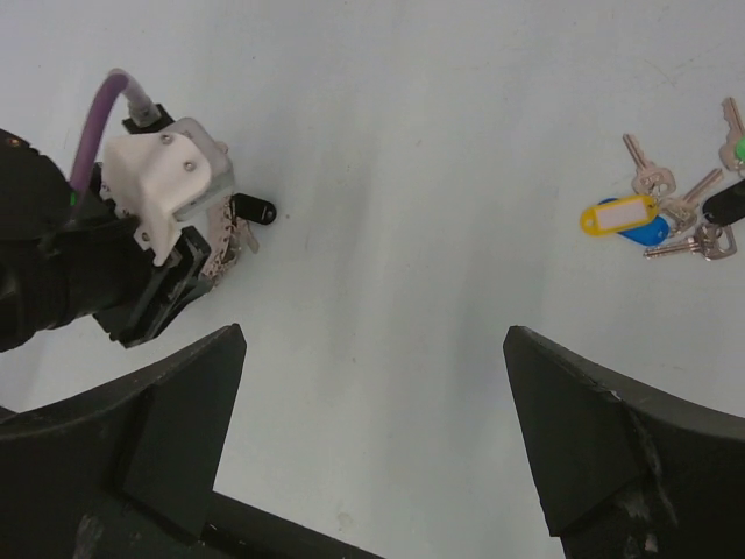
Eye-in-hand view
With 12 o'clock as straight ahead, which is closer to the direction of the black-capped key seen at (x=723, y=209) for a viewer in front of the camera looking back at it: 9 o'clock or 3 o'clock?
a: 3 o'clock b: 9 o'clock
b
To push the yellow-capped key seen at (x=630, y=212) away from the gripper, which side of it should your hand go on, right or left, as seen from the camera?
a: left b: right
a
